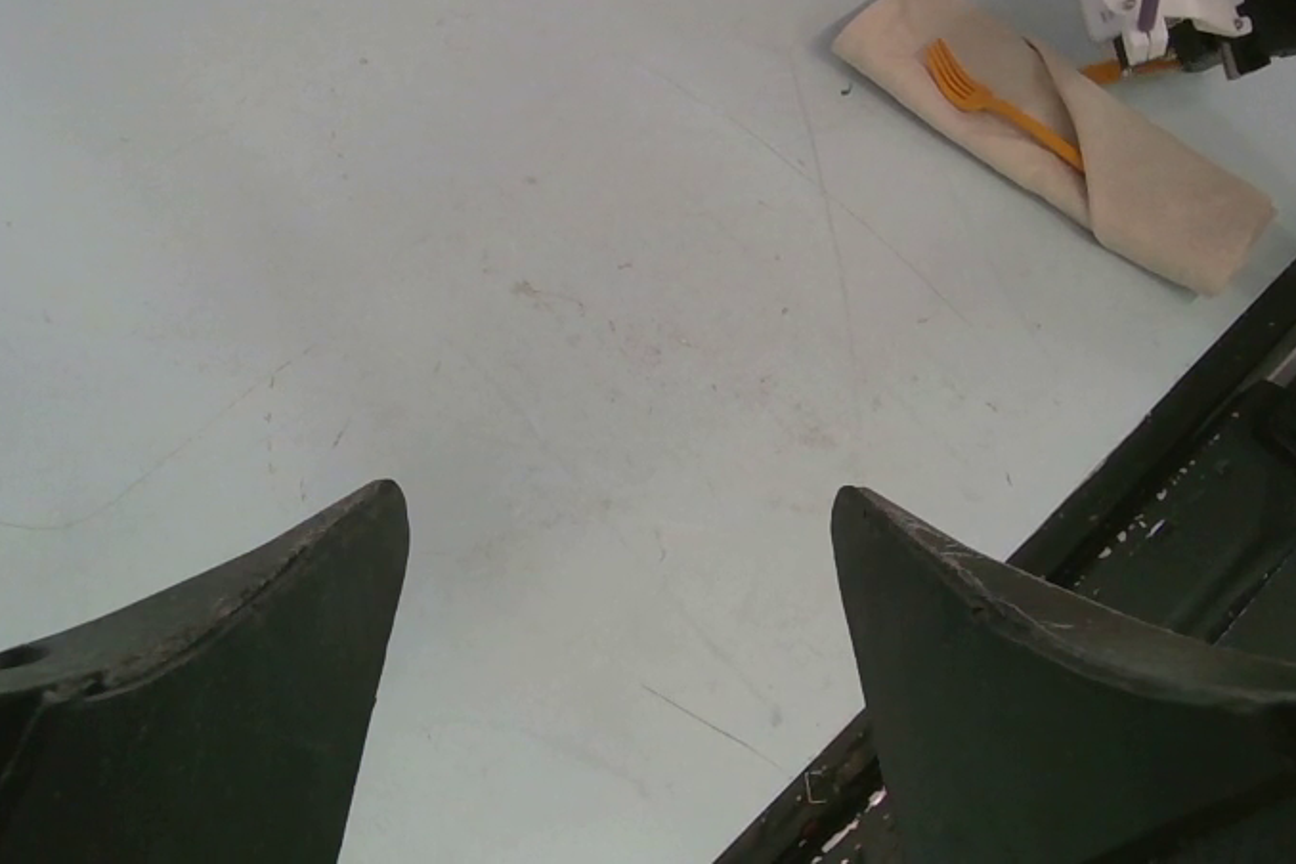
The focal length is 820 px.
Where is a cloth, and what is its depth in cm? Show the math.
Pixel: (1172, 213)
Edges: (869, 6), (1243, 259)
Size in pixels = √((1243 - 869)² + (259 - 6)²) = 452 px
True size ≈ 25.3 cm
Depth = focal length · true size / size in pixels = 820 · 25.3 / 452 = 45.9 cm
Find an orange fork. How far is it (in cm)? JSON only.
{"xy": [964, 90], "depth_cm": 48.2}
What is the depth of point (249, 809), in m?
0.089
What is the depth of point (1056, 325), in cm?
44.8
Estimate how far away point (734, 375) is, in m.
0.429
